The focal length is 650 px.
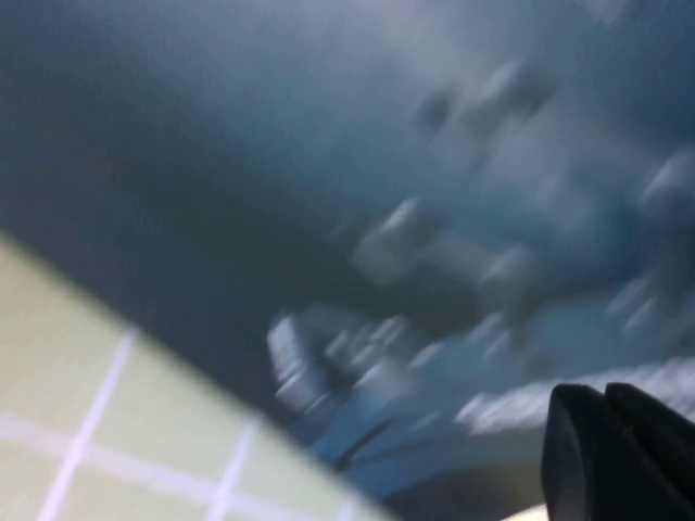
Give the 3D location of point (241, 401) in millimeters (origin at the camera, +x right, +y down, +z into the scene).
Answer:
(-32, 42, 209)

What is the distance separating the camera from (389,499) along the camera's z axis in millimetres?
238

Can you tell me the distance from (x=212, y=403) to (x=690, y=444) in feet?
0.474

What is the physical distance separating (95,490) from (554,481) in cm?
12.7

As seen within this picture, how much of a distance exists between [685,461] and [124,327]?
14.9 centimetres

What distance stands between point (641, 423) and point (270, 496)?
0.143 metres

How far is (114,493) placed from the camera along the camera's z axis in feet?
0.602

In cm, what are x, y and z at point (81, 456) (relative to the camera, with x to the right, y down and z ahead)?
(-7.1, 5.1, 17.9)

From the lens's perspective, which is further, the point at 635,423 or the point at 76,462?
the point at 76,462

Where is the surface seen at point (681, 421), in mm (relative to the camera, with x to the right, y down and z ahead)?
(49, 22, 96)

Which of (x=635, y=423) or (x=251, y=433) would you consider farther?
(x=251, y=433)

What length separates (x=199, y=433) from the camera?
0.653 ft

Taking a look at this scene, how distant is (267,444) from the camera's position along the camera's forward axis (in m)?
0.212

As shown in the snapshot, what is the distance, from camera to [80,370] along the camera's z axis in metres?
0.181

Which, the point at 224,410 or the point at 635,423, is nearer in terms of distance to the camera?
the point at 635,423

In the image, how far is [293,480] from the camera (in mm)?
216

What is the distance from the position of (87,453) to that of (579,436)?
0.137 meters

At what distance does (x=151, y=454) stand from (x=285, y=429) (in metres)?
0.044

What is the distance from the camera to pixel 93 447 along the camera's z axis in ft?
0.594

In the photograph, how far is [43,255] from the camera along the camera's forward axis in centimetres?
17.9

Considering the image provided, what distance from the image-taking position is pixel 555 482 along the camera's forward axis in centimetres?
10.9
